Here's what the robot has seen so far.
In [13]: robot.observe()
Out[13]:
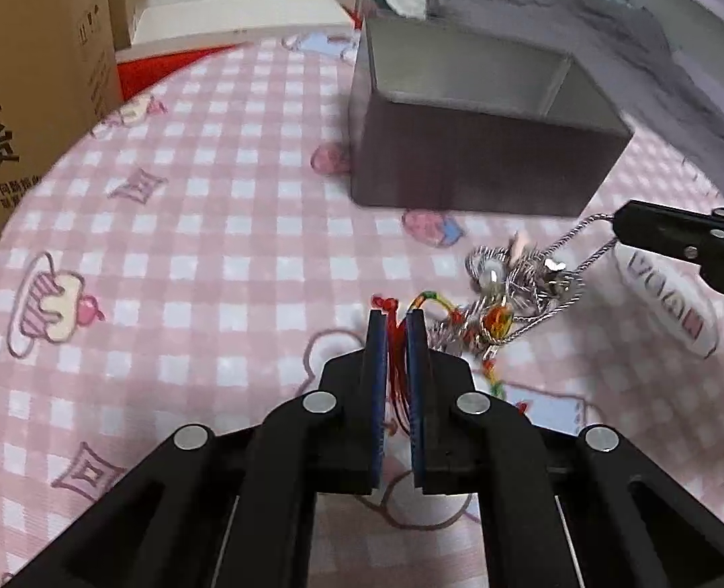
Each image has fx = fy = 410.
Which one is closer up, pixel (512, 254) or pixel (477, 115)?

pixel (477, 115)

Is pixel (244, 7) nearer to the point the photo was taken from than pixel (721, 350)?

no

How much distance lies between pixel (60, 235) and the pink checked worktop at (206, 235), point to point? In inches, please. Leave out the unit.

3.2

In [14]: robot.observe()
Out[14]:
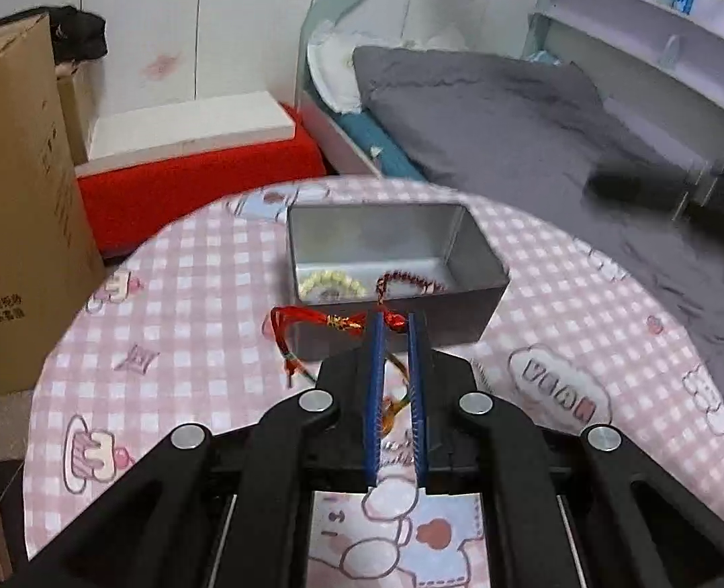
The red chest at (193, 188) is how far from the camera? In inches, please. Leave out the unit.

42.9

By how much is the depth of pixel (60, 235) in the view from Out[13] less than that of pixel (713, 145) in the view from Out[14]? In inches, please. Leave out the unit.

34.9

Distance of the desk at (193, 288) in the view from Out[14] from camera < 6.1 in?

no

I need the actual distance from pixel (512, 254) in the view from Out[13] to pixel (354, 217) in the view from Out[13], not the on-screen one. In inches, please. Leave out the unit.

3.3

